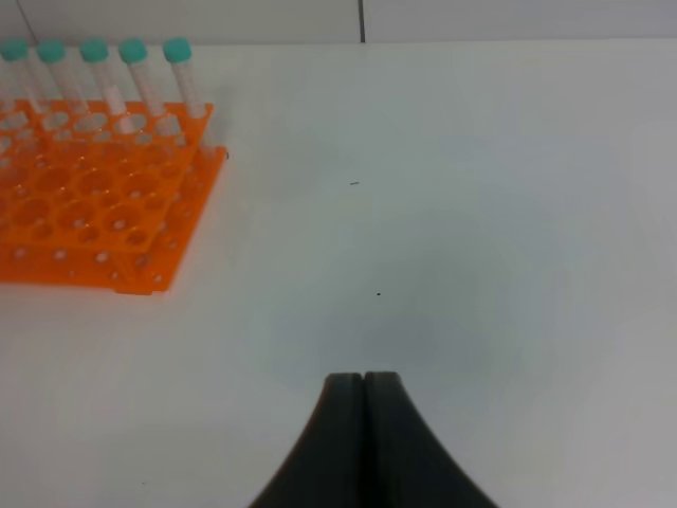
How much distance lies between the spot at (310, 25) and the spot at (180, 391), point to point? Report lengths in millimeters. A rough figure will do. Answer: Roughly 436 mm
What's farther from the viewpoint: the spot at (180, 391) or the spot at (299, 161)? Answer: The spot at (299, 161)
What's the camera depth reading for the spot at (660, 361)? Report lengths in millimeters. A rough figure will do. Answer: Roughly 425 mm
